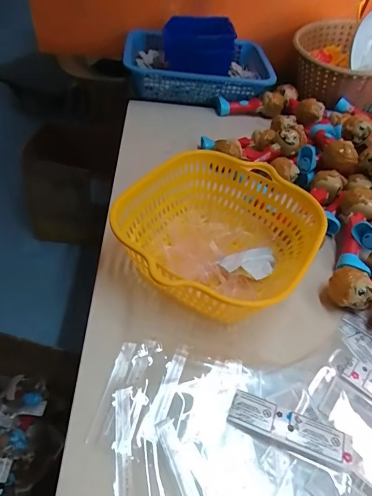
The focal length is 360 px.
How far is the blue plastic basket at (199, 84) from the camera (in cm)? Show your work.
Edge pixels: (122, 61), (276, 79)
Real size: about 32.4 cm
Apparent size = sqrt((276 - 122)^2 + (79 - 61)^2) = 155 px
Depth = focal length * real size / apparent size = 360 * 32.4 / 155 = 75.3 cm
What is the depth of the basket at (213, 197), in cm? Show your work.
Edge pixels: (142, 176), (296, 287)
Real size: about 21.3 cm
Apparent size = sqrt((296 - 142)^2 + (287 - 176)^2) = 190 px
Depth = focal length * real size / apparent size = 360 * 21.3 / 190 = 40.4 cm
